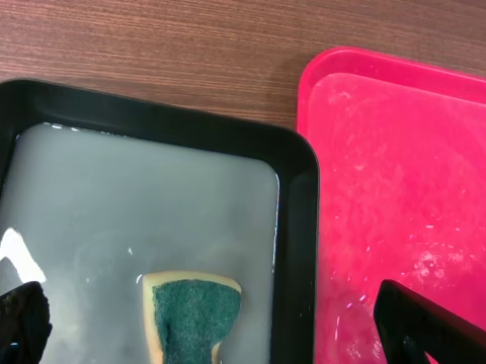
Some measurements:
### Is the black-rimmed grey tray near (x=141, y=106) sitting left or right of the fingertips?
left

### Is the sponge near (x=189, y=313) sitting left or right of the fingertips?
left

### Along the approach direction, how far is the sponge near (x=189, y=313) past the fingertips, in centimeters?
4.9

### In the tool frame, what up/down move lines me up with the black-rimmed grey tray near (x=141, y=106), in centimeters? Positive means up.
3.1

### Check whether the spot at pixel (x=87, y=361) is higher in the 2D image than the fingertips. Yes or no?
no

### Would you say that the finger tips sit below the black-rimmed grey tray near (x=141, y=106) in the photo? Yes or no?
yes

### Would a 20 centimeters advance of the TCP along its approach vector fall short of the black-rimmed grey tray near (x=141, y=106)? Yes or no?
no

